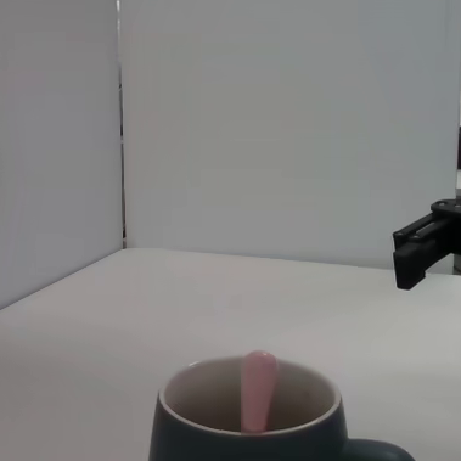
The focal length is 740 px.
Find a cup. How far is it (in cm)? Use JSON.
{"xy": [197, 406], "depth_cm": 34.3}
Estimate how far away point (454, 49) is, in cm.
81.1
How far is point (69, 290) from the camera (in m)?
0.802
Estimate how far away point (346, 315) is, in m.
0.695
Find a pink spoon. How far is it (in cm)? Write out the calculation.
Location: (259, 364)
Opposite edges: (241, 392), (273, 392)
Apparent size = 273 - 241 = 32 px
Real size ≈ 1.5 cm
Depth = focal length × real size / apparent size = 740 × 1.5 / 32 = 34.7 cm
